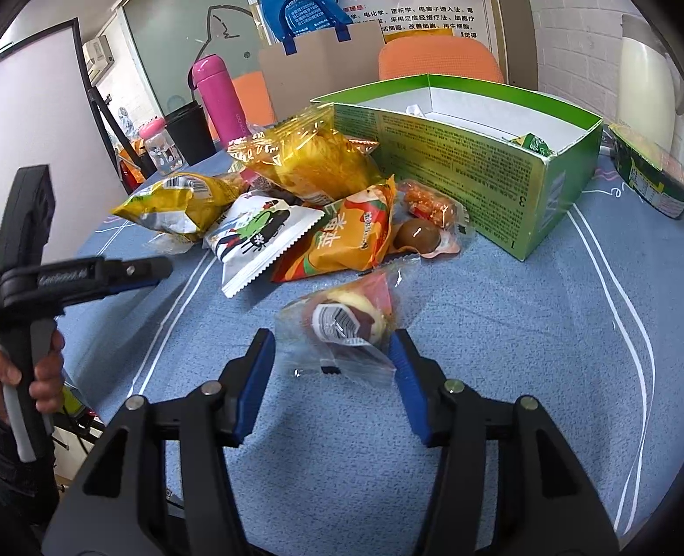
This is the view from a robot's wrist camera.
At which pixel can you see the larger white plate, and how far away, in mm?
No larger white plate in this image
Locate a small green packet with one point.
533,143
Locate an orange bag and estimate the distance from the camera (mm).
347,241, 153 mm
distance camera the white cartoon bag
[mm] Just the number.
162
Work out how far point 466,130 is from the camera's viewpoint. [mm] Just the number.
124
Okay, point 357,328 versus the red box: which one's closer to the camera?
No red box in this image
